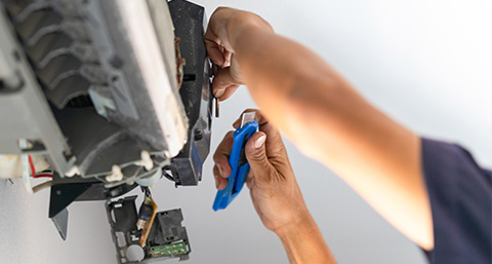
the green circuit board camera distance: 104.3 centimetres.
